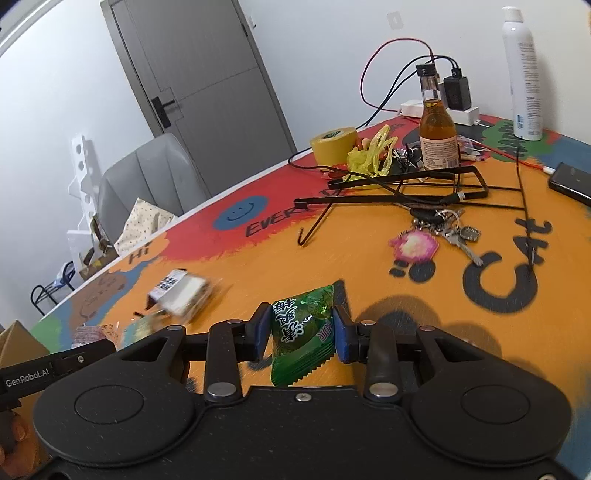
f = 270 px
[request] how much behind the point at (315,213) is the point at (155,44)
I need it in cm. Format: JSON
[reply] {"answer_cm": 91.6}
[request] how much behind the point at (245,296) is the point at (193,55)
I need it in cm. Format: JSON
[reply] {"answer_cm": 114.5}
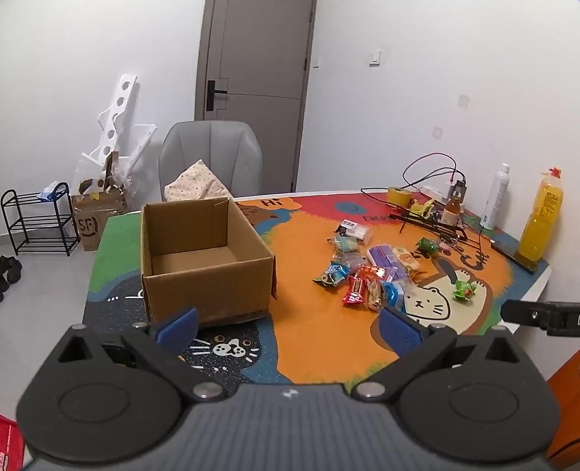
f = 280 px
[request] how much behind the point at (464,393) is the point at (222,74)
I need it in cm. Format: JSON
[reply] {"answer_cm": 171.5}
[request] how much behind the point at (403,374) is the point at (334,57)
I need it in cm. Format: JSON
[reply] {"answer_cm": 158.6}
